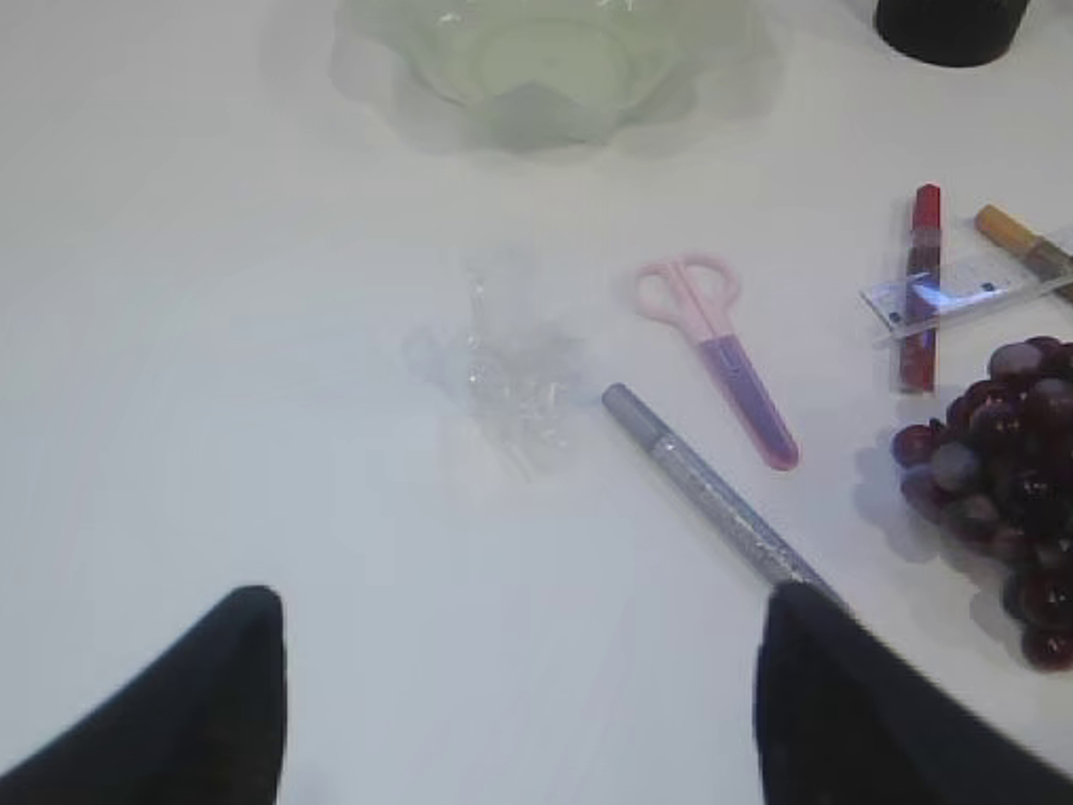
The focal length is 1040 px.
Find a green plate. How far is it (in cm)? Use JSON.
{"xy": [556, 15], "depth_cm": 62.0}
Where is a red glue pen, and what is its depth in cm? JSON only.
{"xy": [926, 258], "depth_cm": 48.8}
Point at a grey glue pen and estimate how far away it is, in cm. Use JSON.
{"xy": [712, 499], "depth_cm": 40.2}
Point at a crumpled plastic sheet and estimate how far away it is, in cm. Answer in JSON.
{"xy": [512, 364], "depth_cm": 45.7}
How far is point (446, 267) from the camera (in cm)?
49.6
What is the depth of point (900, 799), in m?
0.082
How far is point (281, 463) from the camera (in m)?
0.425
